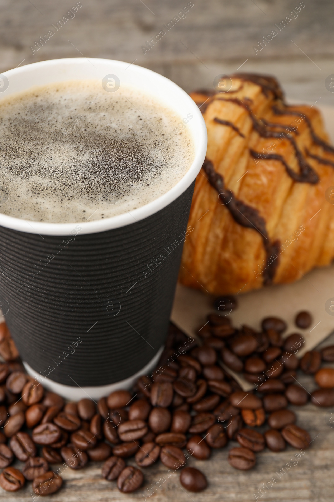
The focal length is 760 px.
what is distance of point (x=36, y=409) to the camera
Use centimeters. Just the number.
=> 29.3
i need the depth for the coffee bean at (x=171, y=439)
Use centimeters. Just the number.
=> 28.7
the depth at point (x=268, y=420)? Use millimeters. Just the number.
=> 300
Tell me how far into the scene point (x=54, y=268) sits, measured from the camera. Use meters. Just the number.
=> 0.246
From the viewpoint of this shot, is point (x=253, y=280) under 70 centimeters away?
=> Yes.
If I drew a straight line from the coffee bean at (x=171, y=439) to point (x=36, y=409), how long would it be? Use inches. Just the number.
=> 2.1
